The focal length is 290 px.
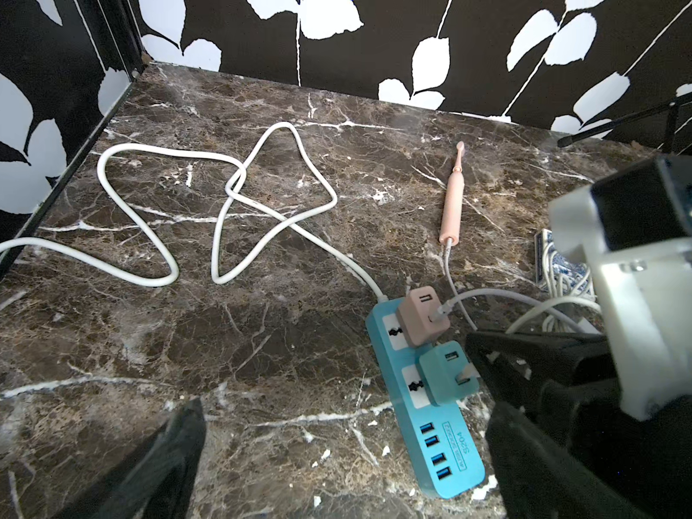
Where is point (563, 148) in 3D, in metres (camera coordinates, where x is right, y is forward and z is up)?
(0.436, 0.586, 0.209)

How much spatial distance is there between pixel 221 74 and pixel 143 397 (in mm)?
495

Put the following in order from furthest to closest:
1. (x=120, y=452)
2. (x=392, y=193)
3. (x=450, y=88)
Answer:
(x=450, y=88), (x=392, y=193), (x=120, y=452)

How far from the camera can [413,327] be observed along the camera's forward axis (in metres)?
0.266

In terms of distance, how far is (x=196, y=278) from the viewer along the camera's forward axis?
313 millimetres

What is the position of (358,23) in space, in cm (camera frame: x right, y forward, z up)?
(2.2, 48.9, 37.9)

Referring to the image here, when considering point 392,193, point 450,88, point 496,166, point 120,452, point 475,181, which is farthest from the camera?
point 450,88

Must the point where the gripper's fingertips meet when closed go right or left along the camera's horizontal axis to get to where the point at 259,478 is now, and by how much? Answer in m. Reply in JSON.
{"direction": "left", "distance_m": 0.069}

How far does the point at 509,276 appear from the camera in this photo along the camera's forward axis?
15.60 inches

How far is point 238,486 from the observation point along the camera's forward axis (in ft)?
0.772

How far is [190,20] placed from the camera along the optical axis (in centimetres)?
47.5

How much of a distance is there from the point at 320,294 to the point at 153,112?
1.210 ft

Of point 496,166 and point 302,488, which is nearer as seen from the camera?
point 302,488

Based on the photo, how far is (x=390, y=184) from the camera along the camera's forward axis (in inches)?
17.54

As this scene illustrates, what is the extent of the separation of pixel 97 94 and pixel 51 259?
1.019 ft

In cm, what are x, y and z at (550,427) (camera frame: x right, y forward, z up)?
(7.9, 11.6, -6.1)

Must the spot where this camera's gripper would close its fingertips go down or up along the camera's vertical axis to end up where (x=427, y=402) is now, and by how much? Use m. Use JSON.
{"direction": "down", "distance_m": 0.071}

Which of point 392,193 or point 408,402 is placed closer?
point 408,402

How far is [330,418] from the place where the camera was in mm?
272

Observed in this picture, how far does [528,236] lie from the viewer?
0.441 meters

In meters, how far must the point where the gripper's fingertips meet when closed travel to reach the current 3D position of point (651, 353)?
0.119

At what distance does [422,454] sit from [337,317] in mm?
140

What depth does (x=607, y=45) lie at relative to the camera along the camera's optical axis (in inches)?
20.58

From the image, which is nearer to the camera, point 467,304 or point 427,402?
point 427,402

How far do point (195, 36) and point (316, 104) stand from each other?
238 millimetres

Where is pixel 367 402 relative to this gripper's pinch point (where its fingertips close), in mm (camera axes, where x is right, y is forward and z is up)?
(23, 189, -81)

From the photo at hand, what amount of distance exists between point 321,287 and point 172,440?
25.7cm
